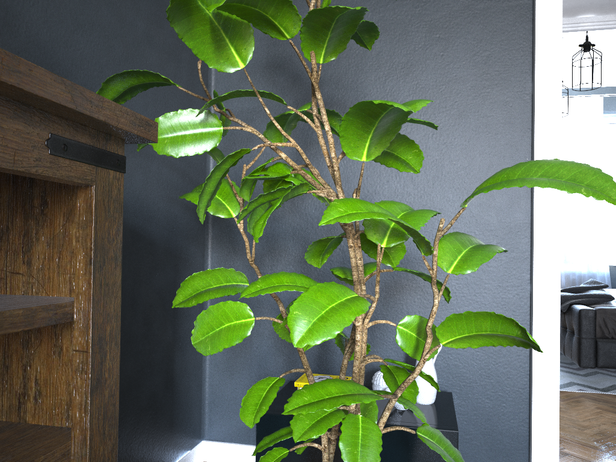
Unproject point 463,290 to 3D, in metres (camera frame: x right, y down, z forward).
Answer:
(0.63, 0.21, 2.15)

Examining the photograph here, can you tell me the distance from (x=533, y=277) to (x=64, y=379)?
5.61 ft

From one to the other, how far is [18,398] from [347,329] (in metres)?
1.45

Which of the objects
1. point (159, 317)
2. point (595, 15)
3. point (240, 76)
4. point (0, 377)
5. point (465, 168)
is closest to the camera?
point (0, 377)

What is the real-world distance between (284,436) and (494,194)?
1385 mm

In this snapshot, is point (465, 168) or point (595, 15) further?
point (595, 15)

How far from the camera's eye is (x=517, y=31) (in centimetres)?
212

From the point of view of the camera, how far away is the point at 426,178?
2.19 m

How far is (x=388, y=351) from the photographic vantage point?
221cm

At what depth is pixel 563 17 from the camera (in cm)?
293

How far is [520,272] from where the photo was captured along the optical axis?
2.10 m

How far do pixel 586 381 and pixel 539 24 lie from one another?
2.83m

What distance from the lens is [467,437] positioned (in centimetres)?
213

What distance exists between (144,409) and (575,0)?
280 cm

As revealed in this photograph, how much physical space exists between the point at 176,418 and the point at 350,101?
1479mm

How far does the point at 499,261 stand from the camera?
2120 millimetres

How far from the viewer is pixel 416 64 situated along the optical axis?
86.8 inches

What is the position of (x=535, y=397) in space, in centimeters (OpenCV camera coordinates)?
(87, 61, 205)

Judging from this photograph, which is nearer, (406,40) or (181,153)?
(181,153)

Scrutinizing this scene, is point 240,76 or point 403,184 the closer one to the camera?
point 403,184

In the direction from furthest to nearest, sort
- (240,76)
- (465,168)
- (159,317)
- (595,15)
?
(595,15) > (240,76) > (465,168) > (159,317)

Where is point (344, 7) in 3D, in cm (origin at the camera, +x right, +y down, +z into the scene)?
(7, -44, 100)

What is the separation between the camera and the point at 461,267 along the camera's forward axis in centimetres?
115
